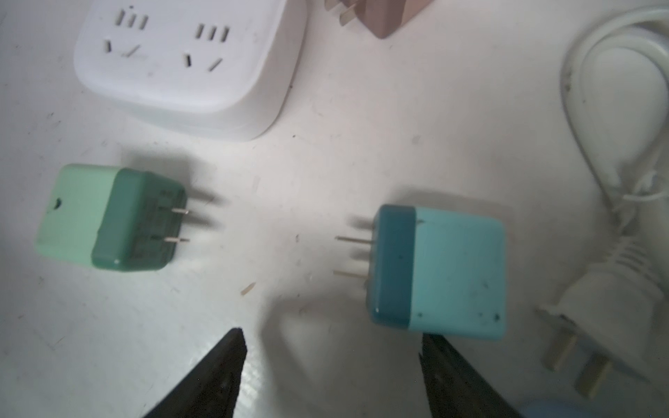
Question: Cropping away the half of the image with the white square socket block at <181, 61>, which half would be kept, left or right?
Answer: right

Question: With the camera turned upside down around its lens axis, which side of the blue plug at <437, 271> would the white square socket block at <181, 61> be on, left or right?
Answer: right

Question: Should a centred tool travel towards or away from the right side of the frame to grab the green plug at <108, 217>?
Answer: away from

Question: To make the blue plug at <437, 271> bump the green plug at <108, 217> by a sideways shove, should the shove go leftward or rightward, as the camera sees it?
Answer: leftward

